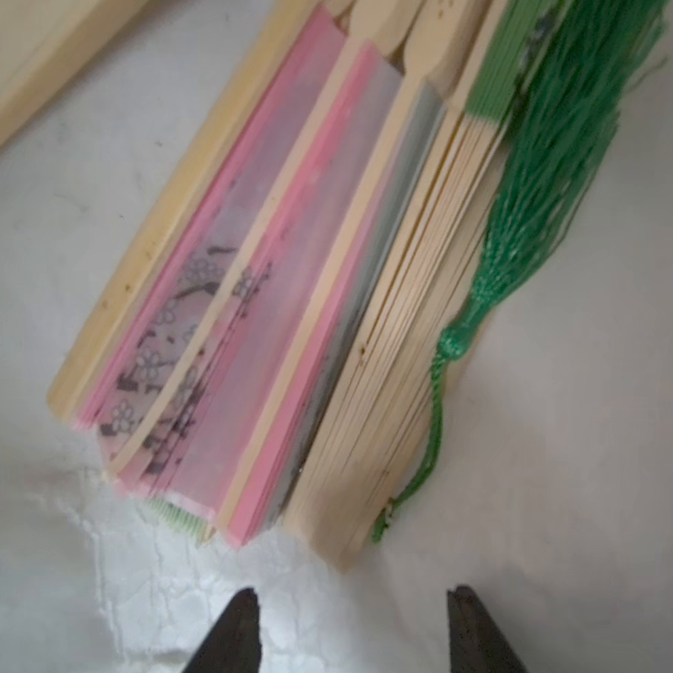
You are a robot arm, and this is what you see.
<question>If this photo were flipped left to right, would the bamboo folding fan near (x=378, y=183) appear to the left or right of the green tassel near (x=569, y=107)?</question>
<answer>right</answer>
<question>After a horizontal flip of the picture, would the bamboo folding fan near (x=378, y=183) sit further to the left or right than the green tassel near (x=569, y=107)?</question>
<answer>right</answer>
